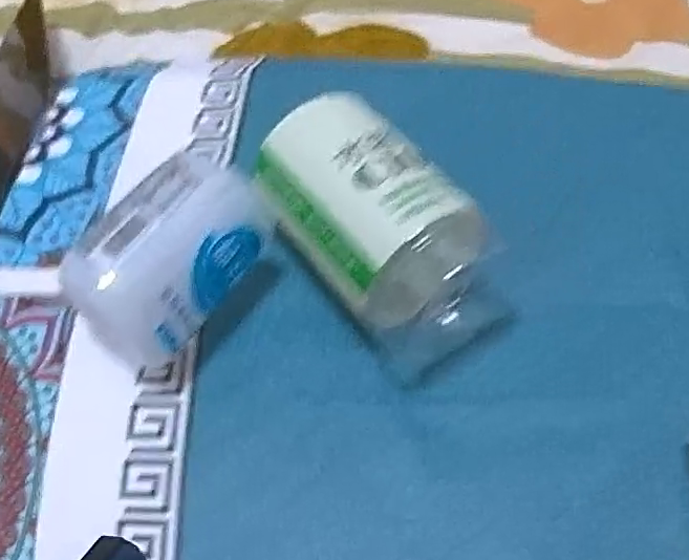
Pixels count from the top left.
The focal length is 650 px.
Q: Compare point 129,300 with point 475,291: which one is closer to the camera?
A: It looks like point 129,300 is nearer.
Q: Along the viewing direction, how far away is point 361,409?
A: It's 264 millimeters away.
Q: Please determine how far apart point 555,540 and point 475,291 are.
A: roughly 119 millimeters
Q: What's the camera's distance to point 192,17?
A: It's roughly 776 millimeters from the lens.
